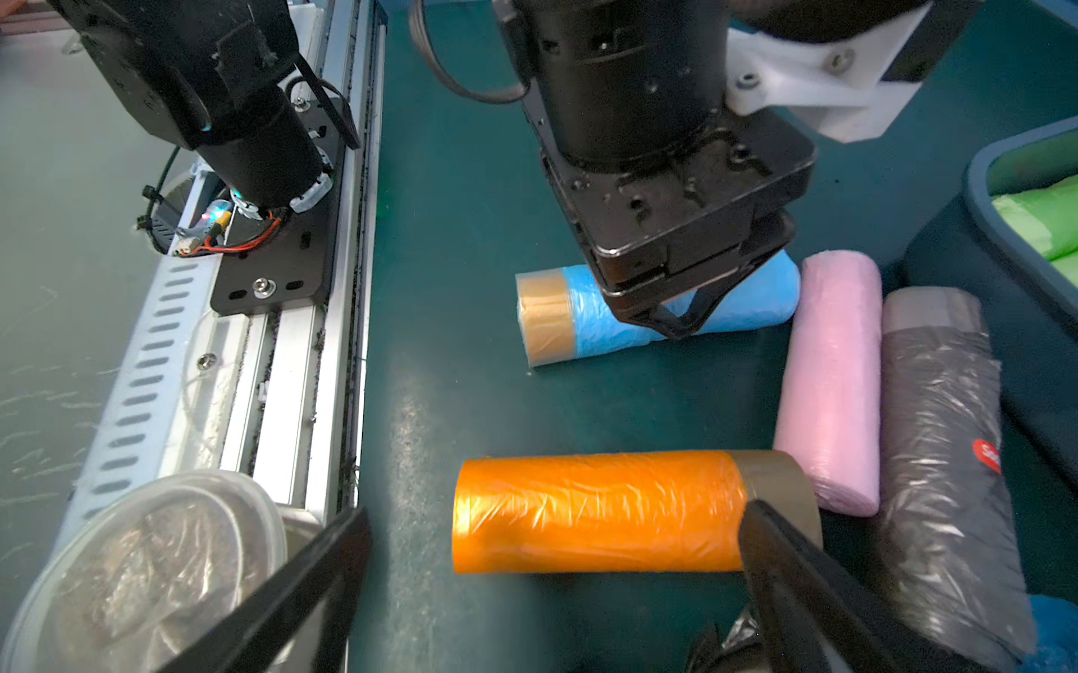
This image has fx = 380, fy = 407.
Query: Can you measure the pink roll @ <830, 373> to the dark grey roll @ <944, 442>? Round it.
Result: That's roughly 5 centimeters.
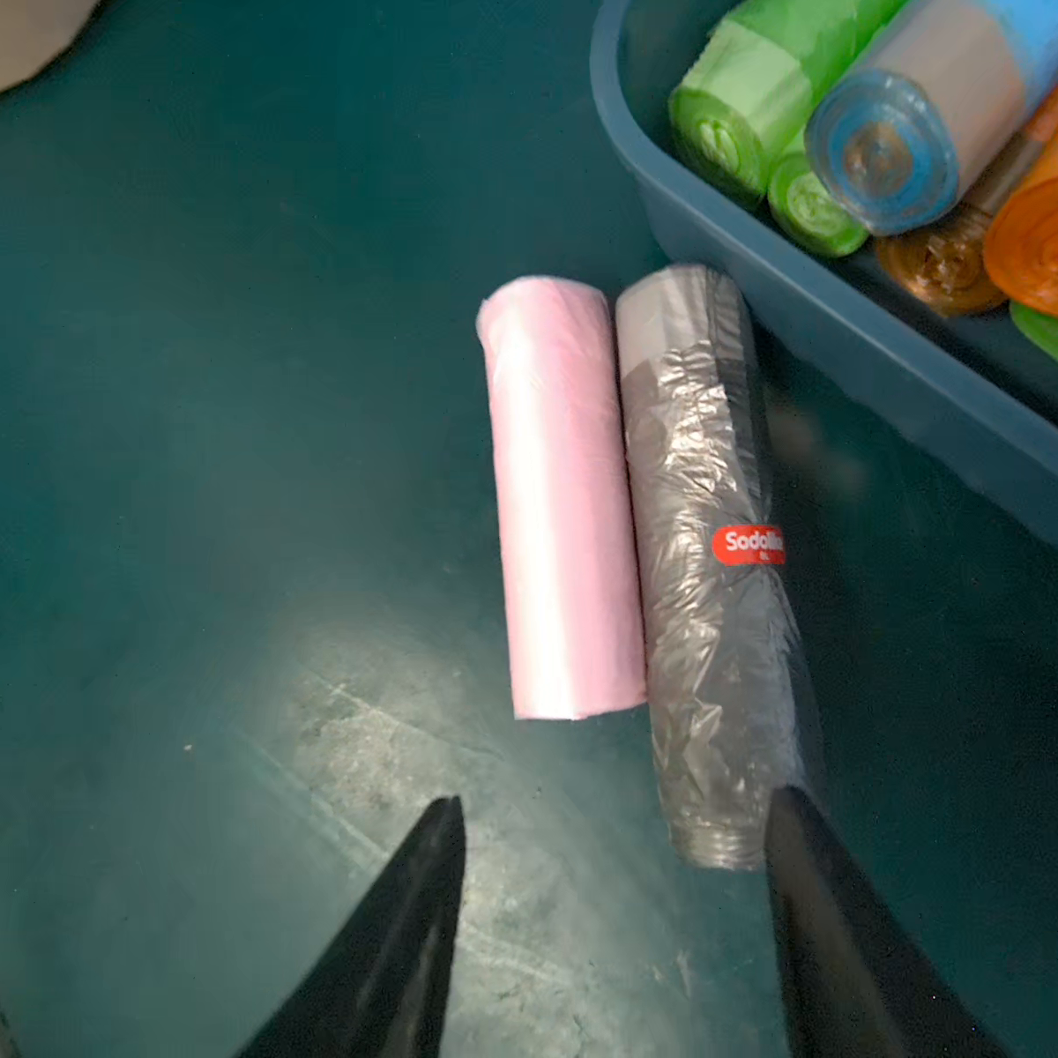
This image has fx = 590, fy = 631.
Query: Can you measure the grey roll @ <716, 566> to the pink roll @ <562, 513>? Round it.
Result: That's roughly 5 centimeters.
